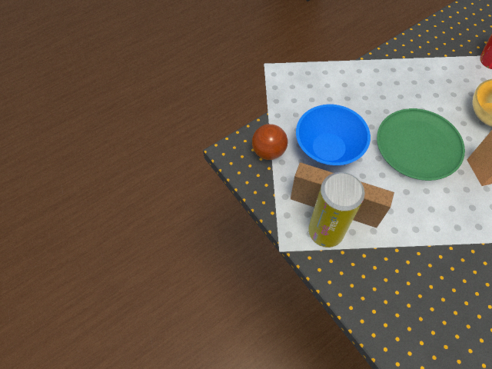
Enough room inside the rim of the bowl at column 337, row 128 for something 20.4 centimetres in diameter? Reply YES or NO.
NO
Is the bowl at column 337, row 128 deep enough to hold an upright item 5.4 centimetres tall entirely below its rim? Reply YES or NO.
NO
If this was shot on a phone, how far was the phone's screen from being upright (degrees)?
61 degrees
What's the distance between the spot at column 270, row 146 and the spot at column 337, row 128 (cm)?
13.1 centimetres
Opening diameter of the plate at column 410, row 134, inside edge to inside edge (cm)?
13.3 centimetres
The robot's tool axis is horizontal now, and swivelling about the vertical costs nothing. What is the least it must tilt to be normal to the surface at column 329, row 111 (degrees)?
29 degrees
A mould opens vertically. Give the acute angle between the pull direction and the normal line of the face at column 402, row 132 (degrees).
0 degrees
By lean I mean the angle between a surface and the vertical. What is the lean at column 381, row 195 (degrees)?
90 degrees
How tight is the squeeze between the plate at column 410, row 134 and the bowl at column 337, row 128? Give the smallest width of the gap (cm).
3.3 centimetres
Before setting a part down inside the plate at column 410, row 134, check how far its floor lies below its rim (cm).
0.9 centimetres
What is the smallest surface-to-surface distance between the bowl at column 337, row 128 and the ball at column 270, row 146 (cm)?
1.5 centimetres
